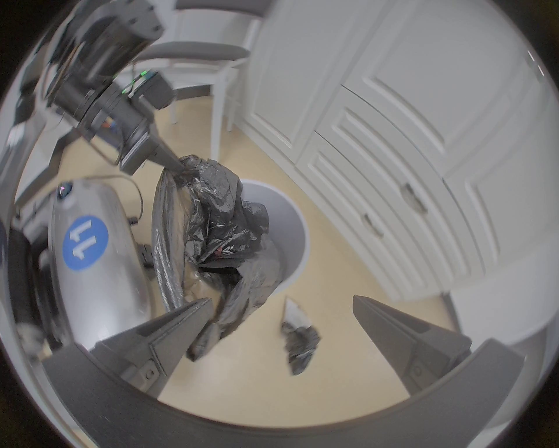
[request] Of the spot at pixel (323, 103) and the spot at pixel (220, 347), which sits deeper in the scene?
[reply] The spot at pixel (323, 103)
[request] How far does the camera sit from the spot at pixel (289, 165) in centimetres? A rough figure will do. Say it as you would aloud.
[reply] Sixty-seven centimetres
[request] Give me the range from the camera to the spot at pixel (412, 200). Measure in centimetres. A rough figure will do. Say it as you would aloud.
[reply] Thirty-six centimetres
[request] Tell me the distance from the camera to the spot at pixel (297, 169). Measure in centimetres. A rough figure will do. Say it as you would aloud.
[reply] Sixty-five centimetres
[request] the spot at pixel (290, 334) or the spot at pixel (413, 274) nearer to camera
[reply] The spot at pixel (290, 334)
